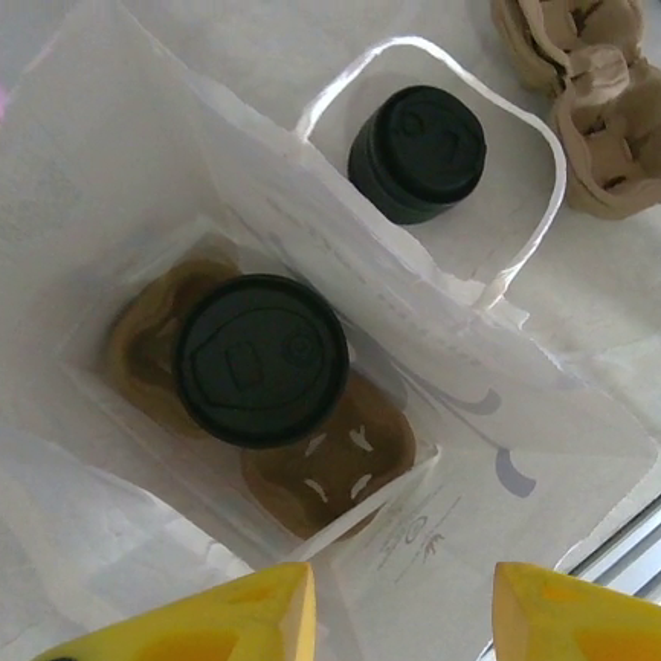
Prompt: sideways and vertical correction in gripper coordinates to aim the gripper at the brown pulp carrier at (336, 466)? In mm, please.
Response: Move 45mm to the left and 182mm down.

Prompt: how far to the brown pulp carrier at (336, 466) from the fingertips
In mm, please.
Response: Distance is 347mm.

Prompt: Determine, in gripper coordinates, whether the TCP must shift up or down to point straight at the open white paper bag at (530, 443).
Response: Move down.

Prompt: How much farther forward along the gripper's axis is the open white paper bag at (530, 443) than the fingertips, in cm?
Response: Close to 15cm.

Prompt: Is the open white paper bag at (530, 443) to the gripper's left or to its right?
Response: Right.

